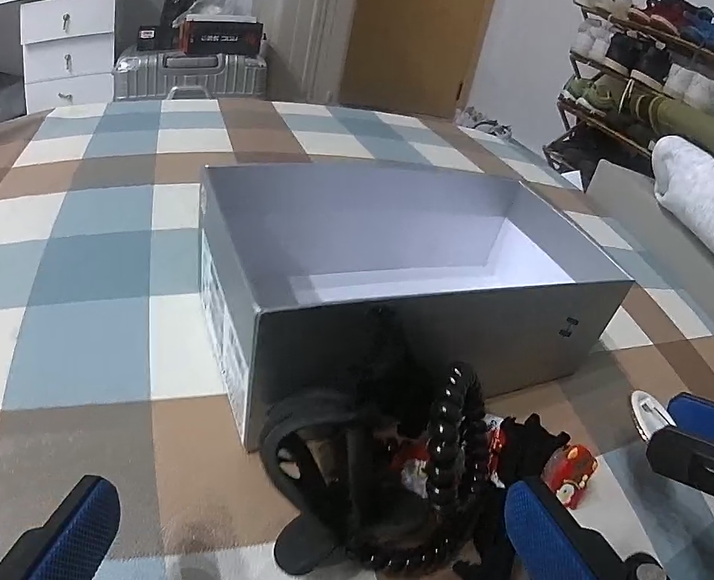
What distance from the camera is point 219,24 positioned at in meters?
1.148

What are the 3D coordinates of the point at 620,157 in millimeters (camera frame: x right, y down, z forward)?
(945, -500, 1396)

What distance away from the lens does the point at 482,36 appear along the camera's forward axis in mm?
2096

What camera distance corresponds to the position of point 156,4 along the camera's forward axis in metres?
1.475

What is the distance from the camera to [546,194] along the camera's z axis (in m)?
0.459

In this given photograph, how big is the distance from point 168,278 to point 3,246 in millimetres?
111

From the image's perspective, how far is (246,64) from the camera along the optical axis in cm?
122.5

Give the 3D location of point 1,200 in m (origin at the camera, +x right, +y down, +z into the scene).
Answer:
(-0.242, -0.073, 0.243)

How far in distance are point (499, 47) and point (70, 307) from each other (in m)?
2.381

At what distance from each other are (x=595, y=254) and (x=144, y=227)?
24.3 cm

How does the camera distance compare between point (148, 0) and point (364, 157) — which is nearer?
point (364, 157)

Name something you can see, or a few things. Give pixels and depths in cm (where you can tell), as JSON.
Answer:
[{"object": "checked cloth", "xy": [73, 321], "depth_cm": 17.6}, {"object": "small red charm", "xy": [570, 469], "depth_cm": 15.1}, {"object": "black bead bracelet", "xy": [447, 477]}]

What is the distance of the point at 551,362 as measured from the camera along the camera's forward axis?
0.200 m

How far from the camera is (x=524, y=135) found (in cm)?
196.1

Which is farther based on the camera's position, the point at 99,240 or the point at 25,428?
the point at 99,240

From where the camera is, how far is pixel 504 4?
6.308 ft

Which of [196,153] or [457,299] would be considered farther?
[196,153]

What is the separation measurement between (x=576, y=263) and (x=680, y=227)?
11.55 inches
